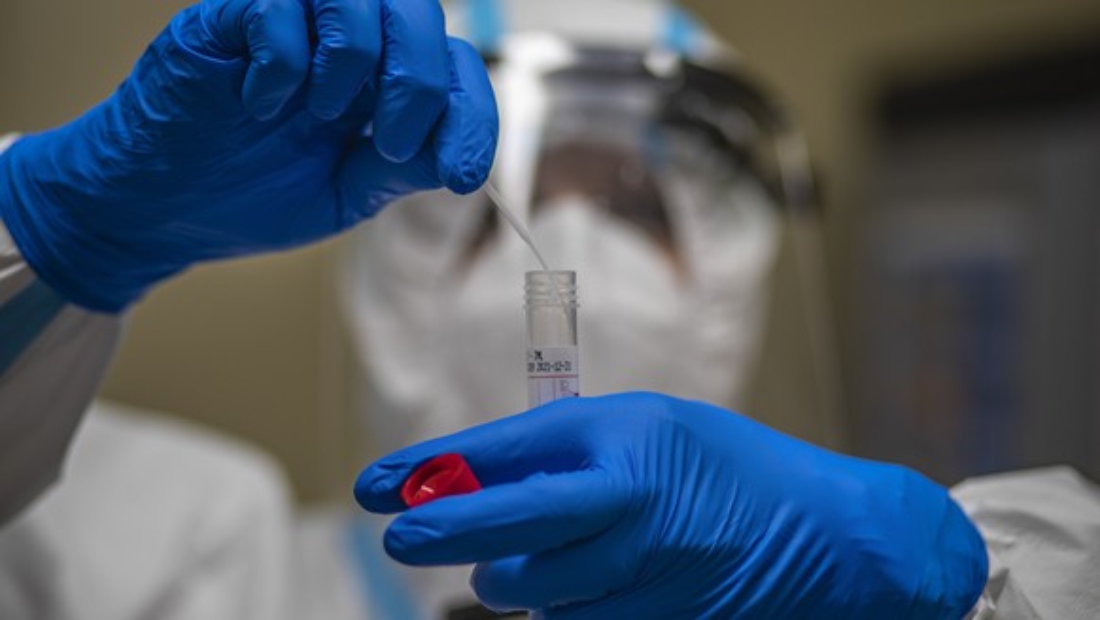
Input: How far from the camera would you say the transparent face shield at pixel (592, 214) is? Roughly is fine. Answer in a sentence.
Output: The transparent face shield at pixel (592, 214) sits 790 mm from the camera.
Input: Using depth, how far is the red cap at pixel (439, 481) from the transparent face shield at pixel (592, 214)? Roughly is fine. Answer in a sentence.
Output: Between the red cap at pixel (439, 481) and the transparent face shield at pixel (592, 214), the distance is 346 mm.
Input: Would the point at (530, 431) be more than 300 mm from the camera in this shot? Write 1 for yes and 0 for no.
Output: 1
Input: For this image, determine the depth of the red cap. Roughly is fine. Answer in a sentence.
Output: The red cap is at a depth of 464 mm.
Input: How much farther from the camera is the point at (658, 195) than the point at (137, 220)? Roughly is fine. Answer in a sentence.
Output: From the camera, the point at (658, 195) is more distant than the point at (137, 220) by 291 mm.
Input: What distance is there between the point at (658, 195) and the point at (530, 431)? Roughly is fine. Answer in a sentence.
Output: A string stretched from the point at (658, 195) to the point at (530, 431) would measure 379 mm.
